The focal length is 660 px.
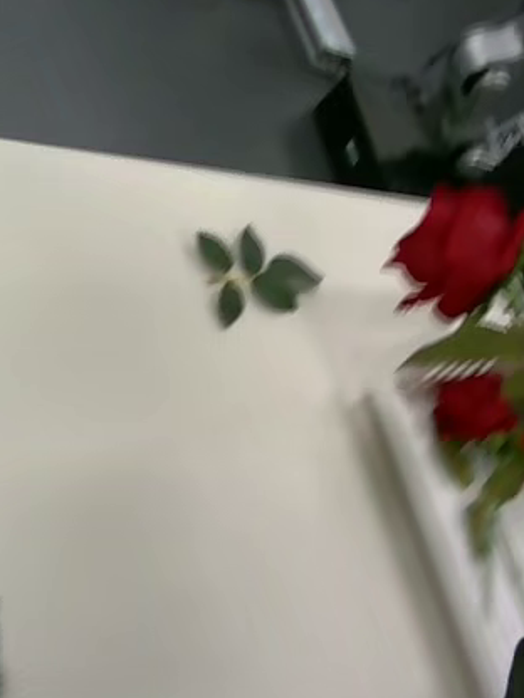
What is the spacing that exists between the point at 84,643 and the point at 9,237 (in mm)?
289

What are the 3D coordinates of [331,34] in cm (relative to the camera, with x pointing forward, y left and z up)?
(251.7, -26.6, 121.2)

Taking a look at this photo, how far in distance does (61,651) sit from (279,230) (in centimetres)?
44.8

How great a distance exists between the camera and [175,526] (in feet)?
1.535

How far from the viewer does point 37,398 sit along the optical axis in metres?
0.442

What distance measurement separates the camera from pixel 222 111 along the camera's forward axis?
2.035 meters

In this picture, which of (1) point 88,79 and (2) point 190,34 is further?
(2) point 190,34

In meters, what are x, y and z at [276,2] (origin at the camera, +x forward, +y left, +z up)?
(2.532, -0.055, 1.353)

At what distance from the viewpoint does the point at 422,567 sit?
60.6 centimetres

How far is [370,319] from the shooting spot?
71.6cm

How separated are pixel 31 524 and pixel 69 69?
1607 millimetres

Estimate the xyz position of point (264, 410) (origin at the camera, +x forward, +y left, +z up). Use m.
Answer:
(0.567, -0.001, -0.052)

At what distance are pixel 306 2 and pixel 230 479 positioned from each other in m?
2.477

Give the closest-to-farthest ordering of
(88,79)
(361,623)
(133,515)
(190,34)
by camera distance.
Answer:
(133,515) → (361,623) → (88,79) → (190,34)

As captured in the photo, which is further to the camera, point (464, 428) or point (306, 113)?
point (306, 113)

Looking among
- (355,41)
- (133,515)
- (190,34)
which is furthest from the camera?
(355,41)

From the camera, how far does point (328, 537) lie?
0.552 m

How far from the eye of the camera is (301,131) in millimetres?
2252

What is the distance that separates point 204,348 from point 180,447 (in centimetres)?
9.4

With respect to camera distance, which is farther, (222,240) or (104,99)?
(104,99)

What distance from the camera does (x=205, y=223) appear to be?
2.034 ft

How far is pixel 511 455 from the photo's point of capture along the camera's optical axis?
663 millimetres

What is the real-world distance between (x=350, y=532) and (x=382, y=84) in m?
2.118
